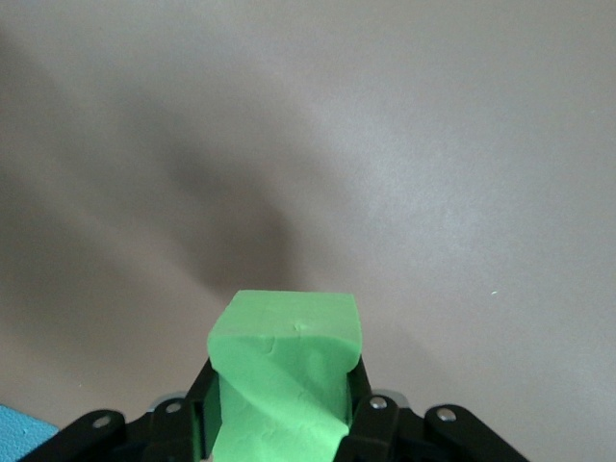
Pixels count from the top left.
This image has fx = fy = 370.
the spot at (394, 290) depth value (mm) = 289
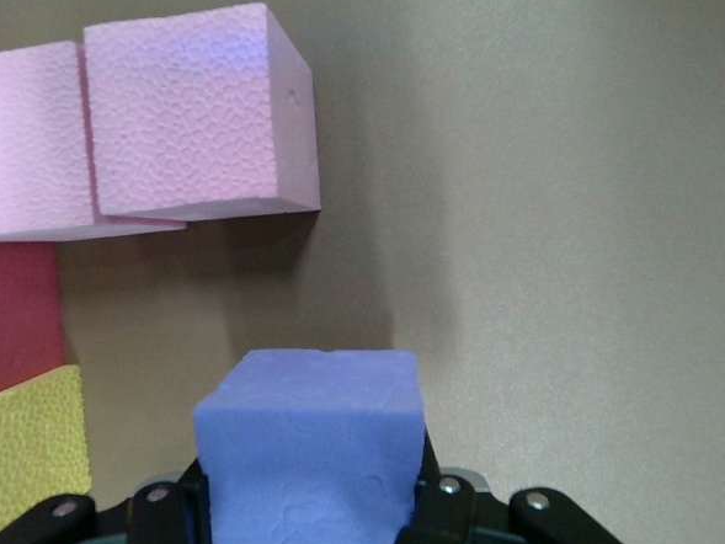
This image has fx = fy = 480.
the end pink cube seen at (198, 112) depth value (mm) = 145
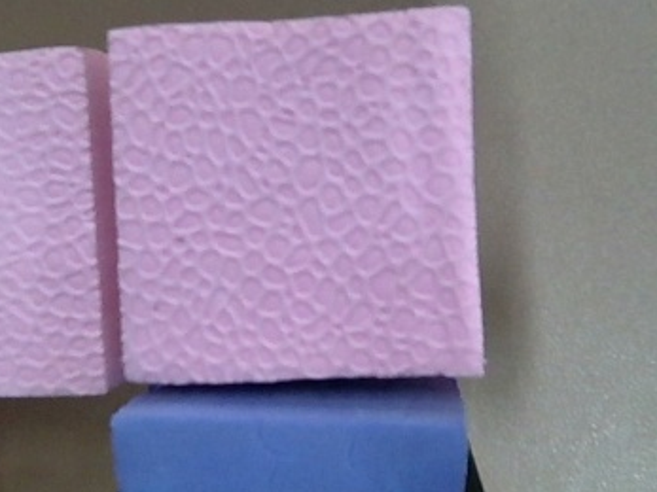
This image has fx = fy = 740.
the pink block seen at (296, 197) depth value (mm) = 121
